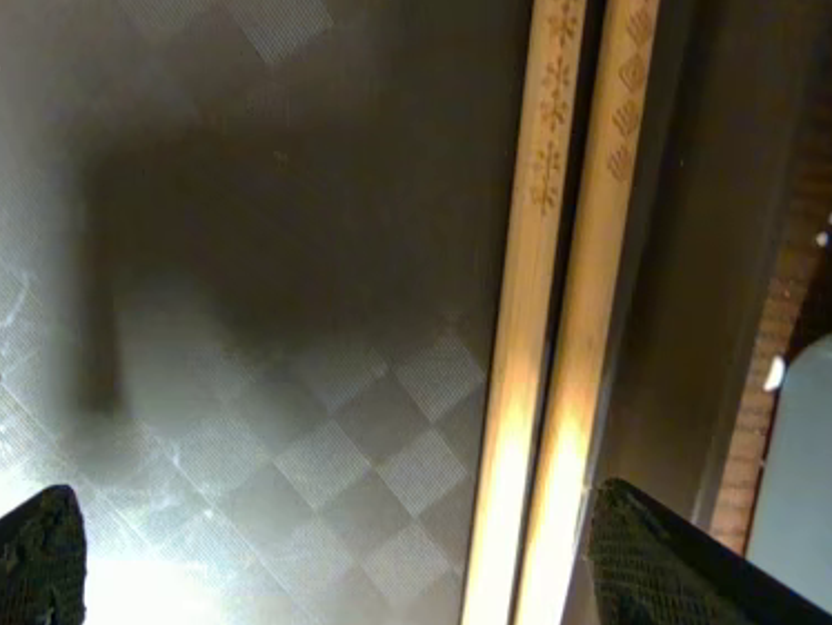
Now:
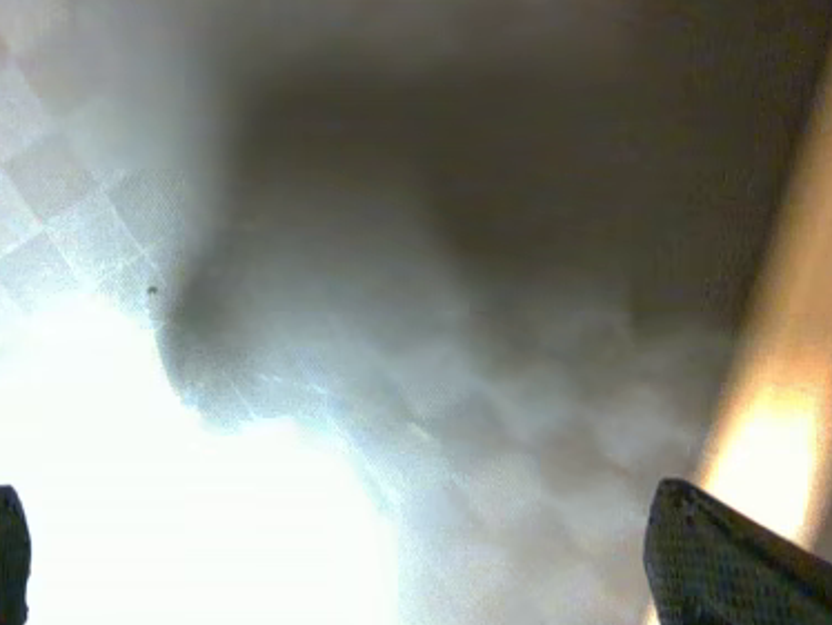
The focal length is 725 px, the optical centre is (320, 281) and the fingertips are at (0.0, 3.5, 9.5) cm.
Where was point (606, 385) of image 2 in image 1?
[387, 439]
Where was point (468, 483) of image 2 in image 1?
[273, 563]
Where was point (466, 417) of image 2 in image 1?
[257, 492]
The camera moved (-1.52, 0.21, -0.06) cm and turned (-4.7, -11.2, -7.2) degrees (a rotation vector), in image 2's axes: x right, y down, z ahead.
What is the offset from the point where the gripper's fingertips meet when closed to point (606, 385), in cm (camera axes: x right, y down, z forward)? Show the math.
Match in image 1: (387, 439)
Lens distortion: small
Corrected for the turn = (387, 439) rotated by (4.7, 11.2, 7.2) degrees = (515, 398)
Shift in x = 515 - 606 = -91 px
Pixels from centre = 515 - 320 = 195 px
Depth = (focal length × move right - pixels from centre × move ahead) / shift = (725 × (-1.52) - 195 × (-0.06)) / (-91) = (-1102 - (-11.7)) / (-91) = -1090.3 / (-91) = 12.0 cm
Right of the camera = (x - centre x) × depth / focal length = (606 - 320) × 12.0 / 725 = 4.7 cm
Down from the camera = (y - centre y) × depth / focal length = (385 - 281) × 12.0 / 725 = 1.7 cm
Offset = (right, down, depth) - fingertips = (4.7, 1.7, 12.0) - (0.0, 3.5, 9.5) = (4.7, -1.8, 2.5) cm
If I closed now, would that point be between the fingertips? no
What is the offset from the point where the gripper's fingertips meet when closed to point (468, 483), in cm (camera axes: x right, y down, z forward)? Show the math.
Match in image 1: (273, 563)
Lens distortion: small
Corrected for the turn = (273, 563) rotated by (4.7, 11.2, 7.2) degrees = (384, 498)
Shift in x = 384 - 468 = -84 px
Pixels from centre = 384 - 320 = 64 px
Depth = (focal length × move right - pixels from centre × move ahead) / shift = (725 × (-1.52) - 64 × (-0.06)) / (-84) = (-1102 - (-3.84)) / (-84) = -1098.16 / (-84) = 13.1 cm
Right of the camera = (x - centre x) × depth / focal length = (468 - 320) × 13.1 / 725 = 2.7 cm
Down from the camera = (y - centre y) × depth / focal length = (483 - 281) × 13.1 / 725 = 3.6 cm
Offset = (right, down, depth) - fingertips = (2.7, 3.6, 13.1) - (0.0, 3.5, 9.5) = (2.7, 0.1, 3.6) cm
If I closed now, would that point be between the fingertips? no
